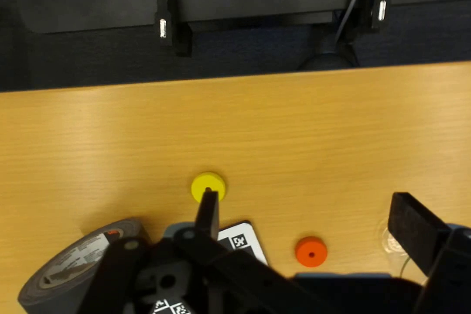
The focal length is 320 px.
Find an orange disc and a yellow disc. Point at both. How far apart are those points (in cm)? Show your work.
Orange disc: pixel (310, 247), depth ≈ 36.6 cm
Yellow disc: pixel (209, 180), depth ≈ 34.5 cm
Difference across the image ≈ 13.7 cm
Depth difference = 36.6 - 34.5 = 2.1 cm
Total distance = √(difference across the image² + depth difference²) = √(13.7² + 2.1²) = 13.9 cm
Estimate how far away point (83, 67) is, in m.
1.228
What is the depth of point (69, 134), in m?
0.338
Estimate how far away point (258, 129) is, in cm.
33.5
